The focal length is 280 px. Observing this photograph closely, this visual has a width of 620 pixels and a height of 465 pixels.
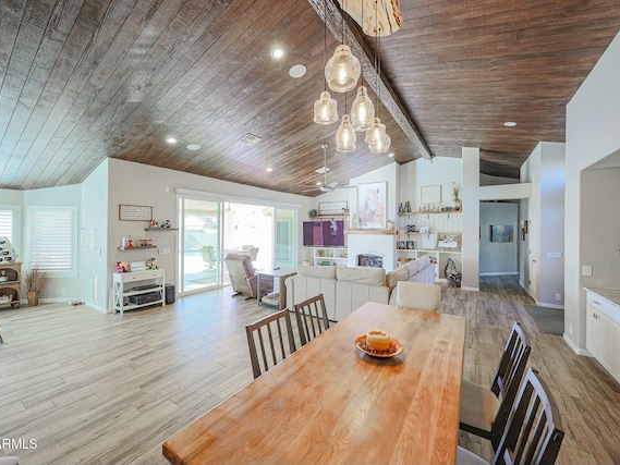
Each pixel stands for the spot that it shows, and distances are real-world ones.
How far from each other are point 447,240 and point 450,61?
222 inches

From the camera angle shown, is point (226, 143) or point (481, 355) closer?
point (481, 355)

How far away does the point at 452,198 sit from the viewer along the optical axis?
311 inches

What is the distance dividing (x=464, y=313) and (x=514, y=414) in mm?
4434

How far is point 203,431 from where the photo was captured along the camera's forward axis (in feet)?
3.35

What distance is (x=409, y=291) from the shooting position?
2787 mm

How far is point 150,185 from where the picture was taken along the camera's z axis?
5.41 m

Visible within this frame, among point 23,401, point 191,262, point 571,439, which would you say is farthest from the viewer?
point 191,262

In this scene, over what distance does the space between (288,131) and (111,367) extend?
4.15 meters

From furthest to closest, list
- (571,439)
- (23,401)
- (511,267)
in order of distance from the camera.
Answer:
(511,267) → (23,401) → (571,439)

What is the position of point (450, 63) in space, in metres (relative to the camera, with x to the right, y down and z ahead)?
(1.61, -1.94, 3.28)

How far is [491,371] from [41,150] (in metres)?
6.51

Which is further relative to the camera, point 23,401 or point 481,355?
point 481,355

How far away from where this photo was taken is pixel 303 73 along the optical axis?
11.8 ft

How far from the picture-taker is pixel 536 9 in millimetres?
2334

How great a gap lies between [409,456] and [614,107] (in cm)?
343

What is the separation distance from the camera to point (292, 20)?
2.78m

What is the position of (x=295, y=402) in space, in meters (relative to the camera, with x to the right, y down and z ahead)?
(-0.06, 0.72, 1.21)

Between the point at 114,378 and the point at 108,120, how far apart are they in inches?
123

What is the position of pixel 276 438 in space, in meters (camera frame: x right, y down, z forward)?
(-0.12, 0.72, 1.00)

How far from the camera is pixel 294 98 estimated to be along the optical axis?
409 centimetres

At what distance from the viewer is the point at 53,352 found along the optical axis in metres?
3.32
